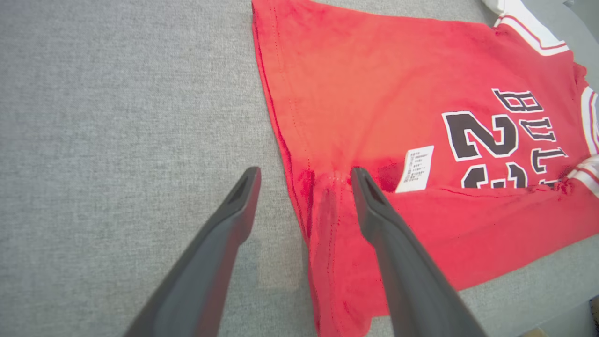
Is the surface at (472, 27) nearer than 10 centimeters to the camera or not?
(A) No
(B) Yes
(A)
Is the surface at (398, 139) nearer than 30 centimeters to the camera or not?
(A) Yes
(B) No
(A)
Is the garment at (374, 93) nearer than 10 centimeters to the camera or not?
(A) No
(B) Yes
(A)
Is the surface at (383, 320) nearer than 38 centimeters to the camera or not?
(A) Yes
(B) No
(A)
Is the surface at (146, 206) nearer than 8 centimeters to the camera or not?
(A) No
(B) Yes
(A)
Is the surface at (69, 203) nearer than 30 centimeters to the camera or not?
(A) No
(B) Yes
(B)
